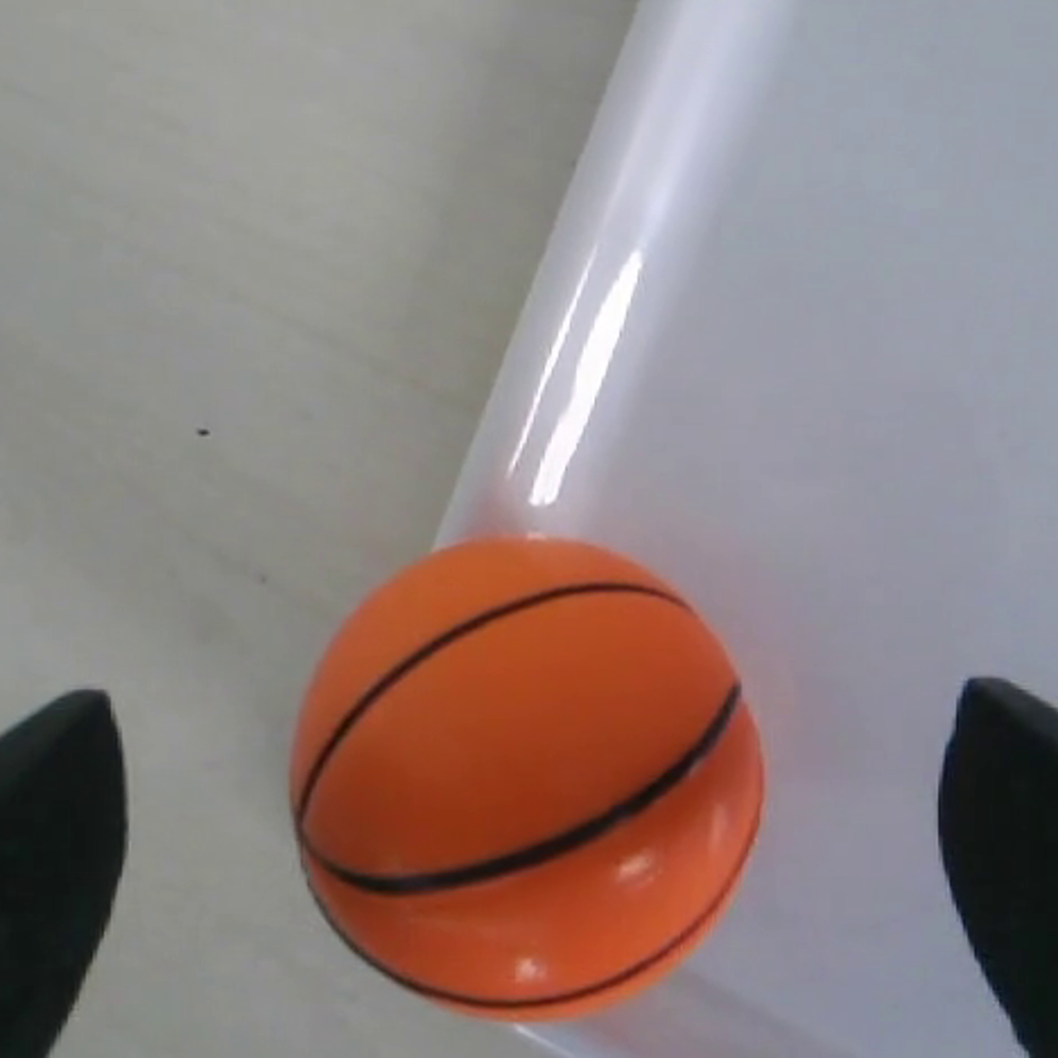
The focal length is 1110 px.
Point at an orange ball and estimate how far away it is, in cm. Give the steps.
Pixel: (523, 769)
Endpoints: (420, 990), (634, 563)
Apparent size = sqrt((634 - 420)^2 + (990 - 563)^2) = 478 px
Actual size ≈ 5.4 cm
Depth = focal length * actual size / apparent size = 1110 * 5.4 / 478 = 12.5 cm
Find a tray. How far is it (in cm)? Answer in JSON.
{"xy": [993, 313], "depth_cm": 15.4}
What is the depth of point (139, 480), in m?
0.193
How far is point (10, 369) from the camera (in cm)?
19.8
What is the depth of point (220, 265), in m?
0.186
